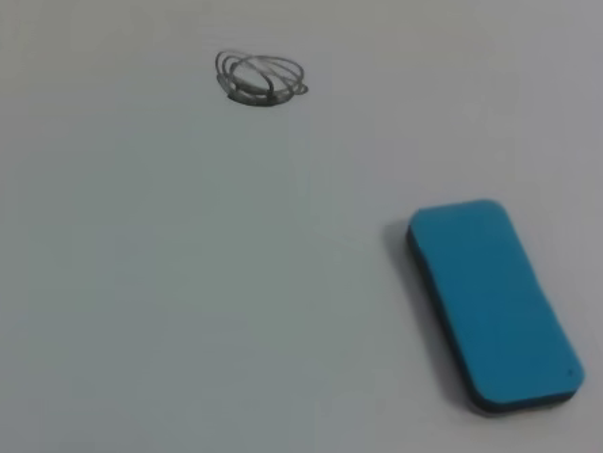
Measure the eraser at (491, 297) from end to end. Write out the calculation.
True size ~ 13.0 cm
Edges: (454, 203), (535, 407)
Size in the image = sqrt((535 - 454)**2 + (407 - 203)**2) = 219 px
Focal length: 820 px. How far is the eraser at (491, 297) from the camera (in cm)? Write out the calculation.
Distance = focal length * true size / size in the image = 820 * 13.0 / 219 = 48.7 cm
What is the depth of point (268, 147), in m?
0.543
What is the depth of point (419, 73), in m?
0.568
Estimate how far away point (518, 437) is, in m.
0.440
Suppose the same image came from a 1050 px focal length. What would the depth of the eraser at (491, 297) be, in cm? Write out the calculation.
Distance = focal length * true size / size in the image = 1050 * 13.0 / 219 = 62.3 cm
